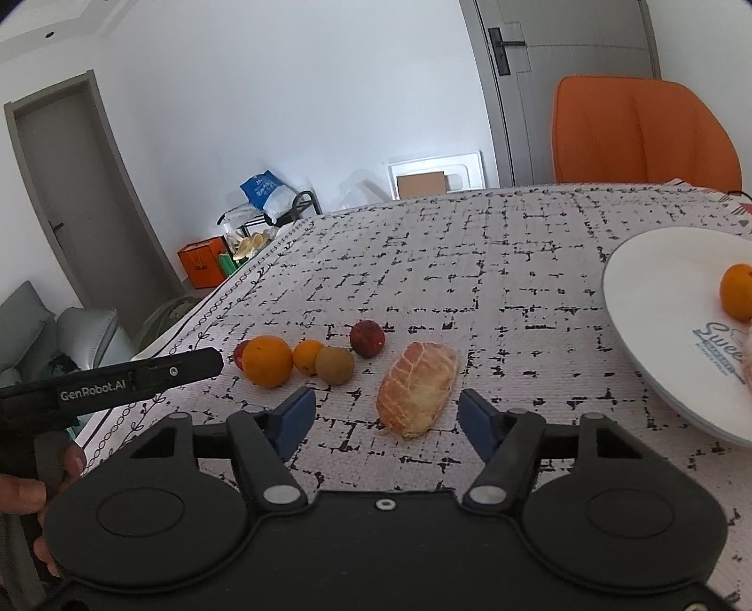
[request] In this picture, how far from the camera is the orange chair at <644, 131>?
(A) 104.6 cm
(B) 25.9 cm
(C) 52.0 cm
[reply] C
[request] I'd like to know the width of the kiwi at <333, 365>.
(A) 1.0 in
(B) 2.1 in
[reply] A
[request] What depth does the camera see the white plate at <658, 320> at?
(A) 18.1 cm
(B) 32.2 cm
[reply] A
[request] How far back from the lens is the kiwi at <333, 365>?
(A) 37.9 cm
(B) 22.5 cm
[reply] B
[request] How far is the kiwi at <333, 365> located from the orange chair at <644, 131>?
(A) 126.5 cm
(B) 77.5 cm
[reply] B
